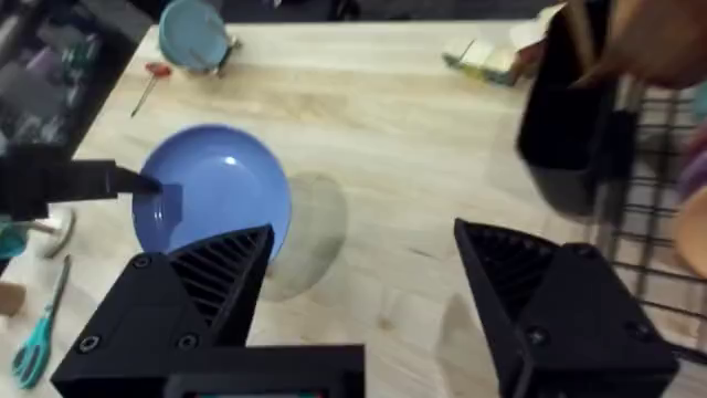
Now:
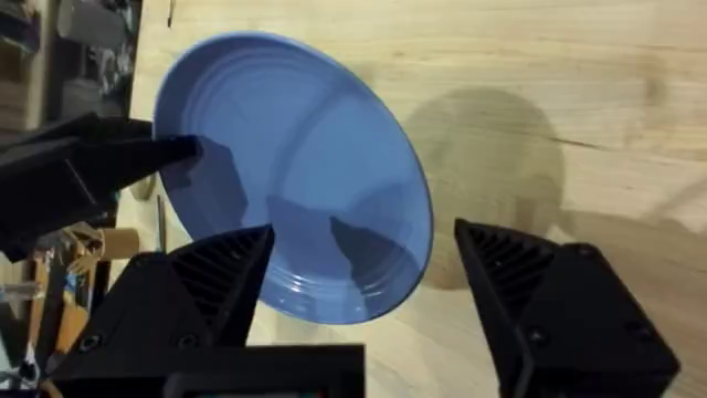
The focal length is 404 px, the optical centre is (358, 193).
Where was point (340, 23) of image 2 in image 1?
[282, 148]
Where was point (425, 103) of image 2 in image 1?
[331, 212]
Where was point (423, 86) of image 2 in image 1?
[332, 201]
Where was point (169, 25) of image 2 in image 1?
[132, 115]
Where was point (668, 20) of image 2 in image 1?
[470, 190]
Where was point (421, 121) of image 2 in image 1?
[326, 223]
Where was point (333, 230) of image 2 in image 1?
hidden
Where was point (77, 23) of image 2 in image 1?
[15, 86]
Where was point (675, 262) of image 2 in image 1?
[465, 330]
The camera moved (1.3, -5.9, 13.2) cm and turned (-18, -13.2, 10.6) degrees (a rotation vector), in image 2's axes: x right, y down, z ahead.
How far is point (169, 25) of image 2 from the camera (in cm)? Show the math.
In image 1: (132, 115)
Lens distortion: small
Corrected for the turn = (132, 115) rotated by (18, 13.2, -10.6) degrees = (205, 23)
Shift in x = 205 − 169 = 36 px
Pixels from centre = 205 − 358 = -153 px
Depth = (focal length × move right − pixels from centre × move ahead) / shift = (404 × 1.3 − (-153) × 13.2) / 36 = (525.2 − (-2019.6)) / 36 = 2544.8 / 36 = 70.7 cm
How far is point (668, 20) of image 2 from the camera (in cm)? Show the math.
In image 1: (470, 190)
Lens distortion: small
Corrected for the turn = (470, 190) rotated by (18, 13.2, -10.6) degrees = (575, 17)
Shift in x = 575 − 668 = -93 px
Pixels from centre = 575 − 358 = 217 px
Depth = (focal length × move right − pixels from centre × move ahead) / shift = (404 × 1.3 − 217 × 13.2) / (-93) = (525.2 − 2864.4) / (-93) = -2339.2 / (-93) = 25.2 cm
